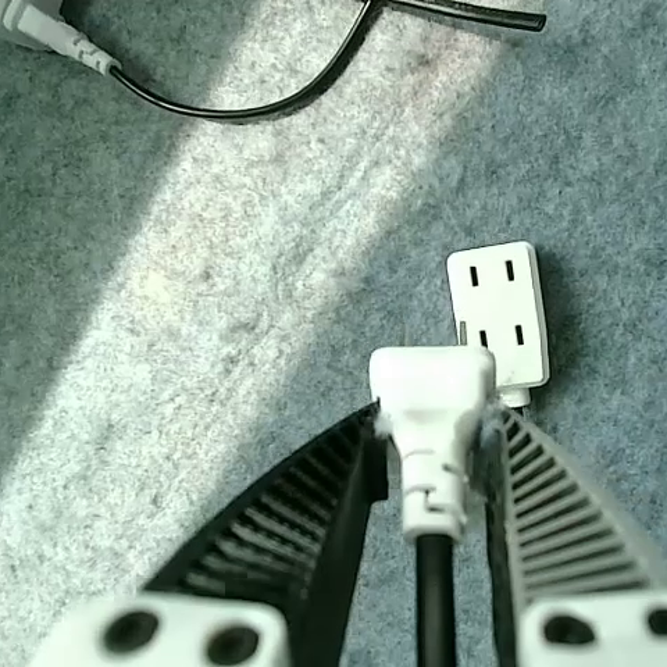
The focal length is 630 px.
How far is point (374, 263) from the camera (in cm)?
23.4
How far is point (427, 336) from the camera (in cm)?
23.4
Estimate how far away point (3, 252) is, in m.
0.259
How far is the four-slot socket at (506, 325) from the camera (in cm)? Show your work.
Actual size ≈ 2.9 cm
Opposite edges: (458, 332), (544, 320)
Apparent size = √((544 − 458)² + (332 − 320)²) = 87 px
Depth = focal length × actual size / apparent size = 630 × 2.9 / 87 = 21.0 cm
